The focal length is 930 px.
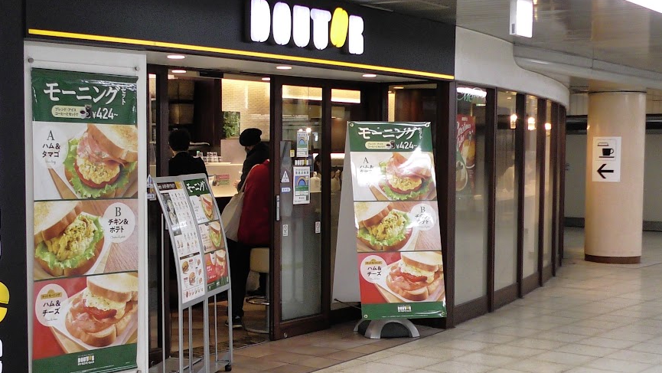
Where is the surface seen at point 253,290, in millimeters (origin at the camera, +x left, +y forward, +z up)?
(819, 9812, -1101)

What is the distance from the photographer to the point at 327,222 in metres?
8.45

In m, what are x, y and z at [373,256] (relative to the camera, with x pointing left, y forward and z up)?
(-0.36, 7.84, -0.59)

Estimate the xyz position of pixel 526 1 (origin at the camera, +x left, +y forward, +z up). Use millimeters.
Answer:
(-1412, 6902, 1332)

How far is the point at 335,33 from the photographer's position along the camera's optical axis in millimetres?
7109

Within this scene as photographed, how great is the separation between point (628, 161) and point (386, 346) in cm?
760

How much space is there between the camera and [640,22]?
8333 mm

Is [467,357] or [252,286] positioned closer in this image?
[467,357]

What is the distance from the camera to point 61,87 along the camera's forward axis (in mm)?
5090

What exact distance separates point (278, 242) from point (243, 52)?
6.76 ft

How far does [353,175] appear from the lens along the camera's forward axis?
7.89m

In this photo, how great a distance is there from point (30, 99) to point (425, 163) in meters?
4.07

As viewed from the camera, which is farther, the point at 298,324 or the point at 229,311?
the point at 298,324

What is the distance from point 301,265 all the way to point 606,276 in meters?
6.16

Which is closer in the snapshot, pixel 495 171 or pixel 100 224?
pixel 100 224

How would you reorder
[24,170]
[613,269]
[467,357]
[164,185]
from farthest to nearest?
[613,269]
[467,357]
[164,185]
[24,170]

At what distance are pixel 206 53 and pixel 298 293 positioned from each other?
9.55ft

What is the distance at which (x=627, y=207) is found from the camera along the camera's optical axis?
46.3 feet

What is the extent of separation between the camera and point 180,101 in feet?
33.9

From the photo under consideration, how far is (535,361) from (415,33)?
2.92 m

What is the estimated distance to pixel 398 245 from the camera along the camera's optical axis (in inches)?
313

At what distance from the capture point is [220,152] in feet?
35.0

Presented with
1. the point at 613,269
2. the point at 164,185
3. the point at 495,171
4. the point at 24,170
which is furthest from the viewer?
the point at 613,269
